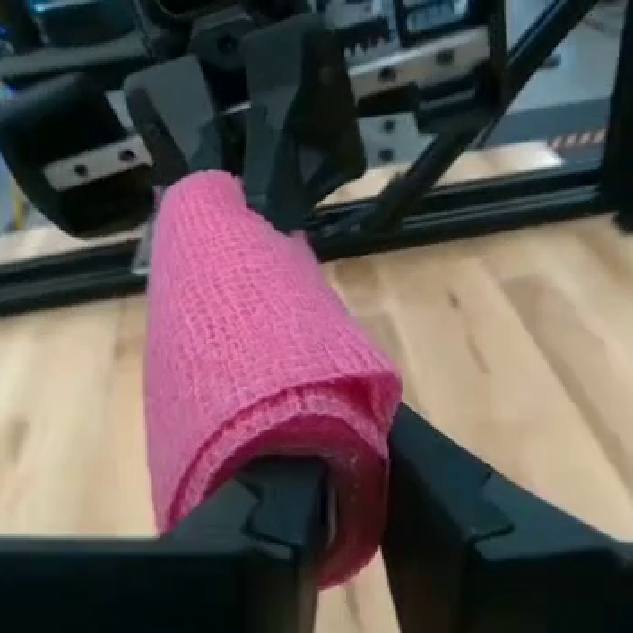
hand lateral shift for the pink bandage roll: left by 1.3 cm
estimated depth of the pink bandage roll: 8.2 cm
Image vertical correction to aim the gripper at the pink bandage roll: up
